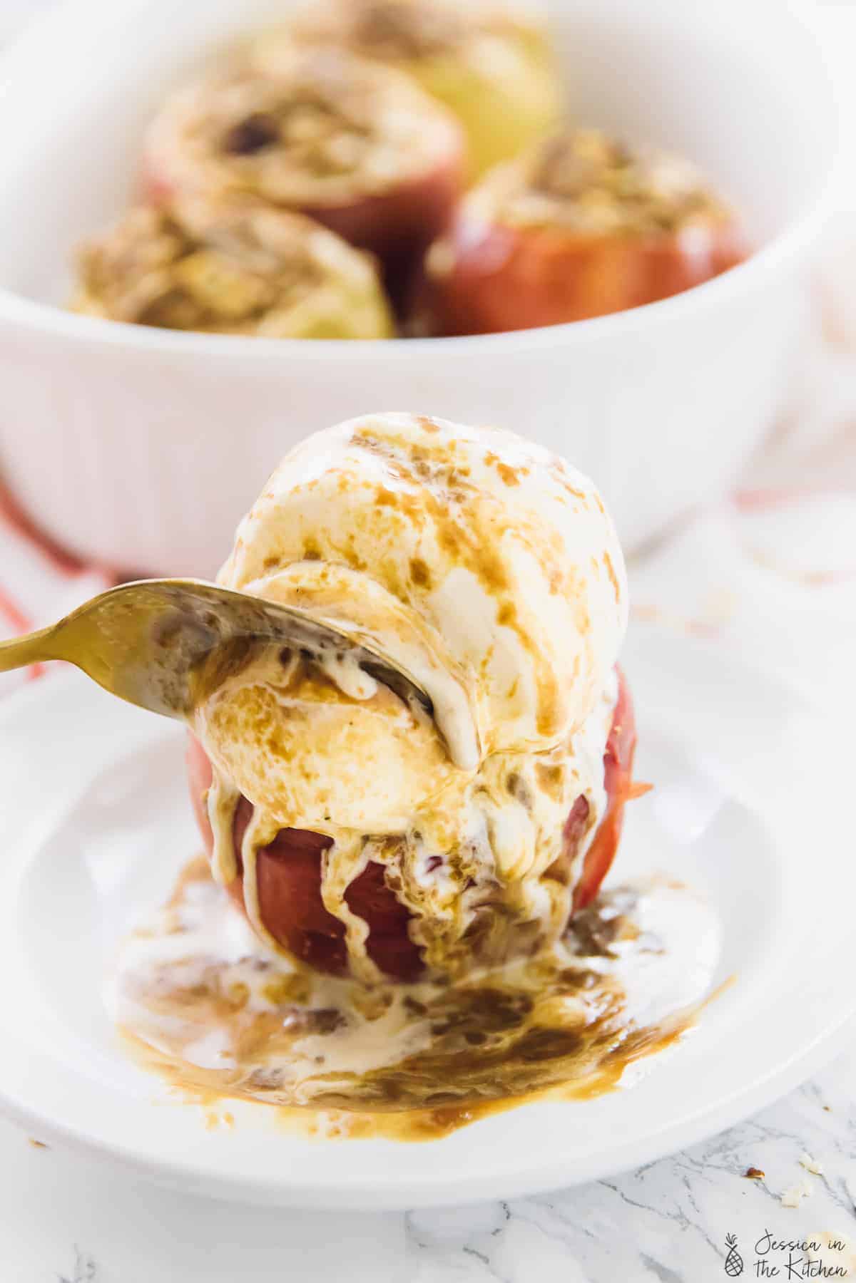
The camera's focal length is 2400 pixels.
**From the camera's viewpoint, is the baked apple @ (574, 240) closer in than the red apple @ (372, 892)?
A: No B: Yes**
A

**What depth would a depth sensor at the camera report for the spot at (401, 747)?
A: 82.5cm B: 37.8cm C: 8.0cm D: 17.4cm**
B

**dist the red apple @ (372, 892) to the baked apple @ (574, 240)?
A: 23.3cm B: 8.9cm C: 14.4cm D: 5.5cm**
A

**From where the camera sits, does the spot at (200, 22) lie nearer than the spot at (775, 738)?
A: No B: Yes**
A

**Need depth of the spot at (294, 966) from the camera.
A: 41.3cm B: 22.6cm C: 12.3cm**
A

